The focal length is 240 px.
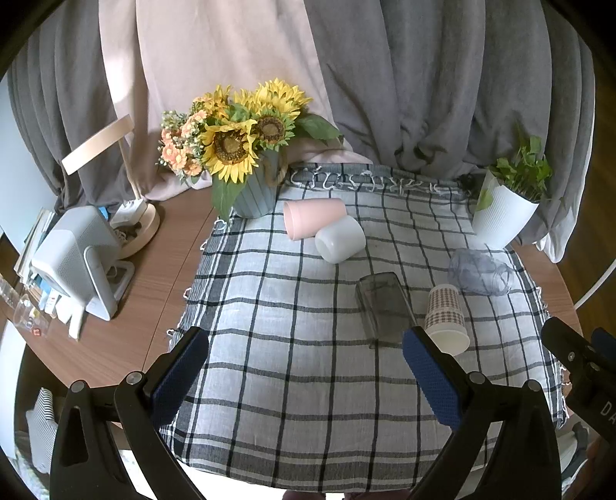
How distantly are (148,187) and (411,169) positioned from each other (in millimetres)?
738

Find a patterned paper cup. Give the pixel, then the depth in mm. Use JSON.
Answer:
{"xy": [445, 319], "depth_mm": 262}

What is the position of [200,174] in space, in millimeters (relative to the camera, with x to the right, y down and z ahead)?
(-163, -133, 324)

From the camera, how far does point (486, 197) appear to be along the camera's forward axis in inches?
13.62

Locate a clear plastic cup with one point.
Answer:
(481,272)

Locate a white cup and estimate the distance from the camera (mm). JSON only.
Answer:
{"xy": [340, 244], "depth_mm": 372}

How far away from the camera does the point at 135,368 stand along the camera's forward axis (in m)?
0.286

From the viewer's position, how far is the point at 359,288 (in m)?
0.324

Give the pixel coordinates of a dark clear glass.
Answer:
[385,310]

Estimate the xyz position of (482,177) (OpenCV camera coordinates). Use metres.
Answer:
(0.479, -0.225, 0.479)

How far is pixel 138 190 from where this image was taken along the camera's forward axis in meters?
0.522

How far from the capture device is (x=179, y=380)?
74mm

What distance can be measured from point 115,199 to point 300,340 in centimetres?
75.1

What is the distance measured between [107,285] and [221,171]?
0.293m

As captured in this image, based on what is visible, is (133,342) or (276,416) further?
(133,342)

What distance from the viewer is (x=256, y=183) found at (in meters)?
0.419

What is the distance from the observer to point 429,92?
0.352m

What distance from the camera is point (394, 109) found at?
39.2 cm

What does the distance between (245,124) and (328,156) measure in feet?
1.066

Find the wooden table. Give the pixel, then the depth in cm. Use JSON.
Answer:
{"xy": [146, 300], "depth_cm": 37.2}

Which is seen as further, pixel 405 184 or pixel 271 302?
pixel 405 184

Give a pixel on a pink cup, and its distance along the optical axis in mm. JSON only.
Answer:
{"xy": [313, 224], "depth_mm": 407}

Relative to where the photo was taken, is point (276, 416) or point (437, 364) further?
point (276, 416)
